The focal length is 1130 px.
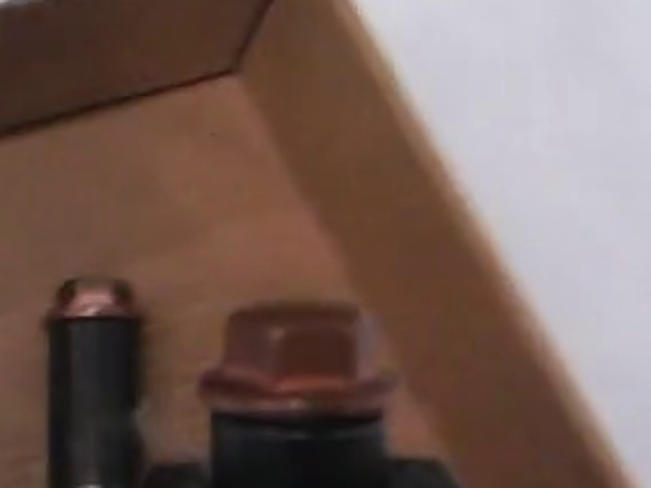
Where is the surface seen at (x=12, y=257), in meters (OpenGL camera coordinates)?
(-0.066, -0.003, -0.237)

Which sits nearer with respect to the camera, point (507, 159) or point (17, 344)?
point (17, 344)

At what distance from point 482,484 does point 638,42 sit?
14.8cm

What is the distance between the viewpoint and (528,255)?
285 mm

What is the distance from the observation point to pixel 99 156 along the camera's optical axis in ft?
0.82

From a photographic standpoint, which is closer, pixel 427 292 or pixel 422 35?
pixel 427 292

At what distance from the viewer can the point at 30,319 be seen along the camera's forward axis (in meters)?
0.23

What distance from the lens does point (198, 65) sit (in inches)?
10.21

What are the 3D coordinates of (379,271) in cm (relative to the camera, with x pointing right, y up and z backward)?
(1.2, -0.6, -24.7)

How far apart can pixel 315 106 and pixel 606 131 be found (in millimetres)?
101

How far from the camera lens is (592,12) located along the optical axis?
324 millimetres

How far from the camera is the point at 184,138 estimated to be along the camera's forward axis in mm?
260

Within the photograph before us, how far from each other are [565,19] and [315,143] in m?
0.11

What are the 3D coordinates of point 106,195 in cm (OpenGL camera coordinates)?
(-4.8, 1.1, -24.9)

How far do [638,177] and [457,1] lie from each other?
6.8 centimetres

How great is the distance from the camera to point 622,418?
0.28 metres

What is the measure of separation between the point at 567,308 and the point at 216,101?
10.0cm

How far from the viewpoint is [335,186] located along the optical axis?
0.25m

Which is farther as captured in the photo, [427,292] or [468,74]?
[468,74]

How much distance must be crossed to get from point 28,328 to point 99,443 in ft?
0.10

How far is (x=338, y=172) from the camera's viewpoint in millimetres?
247
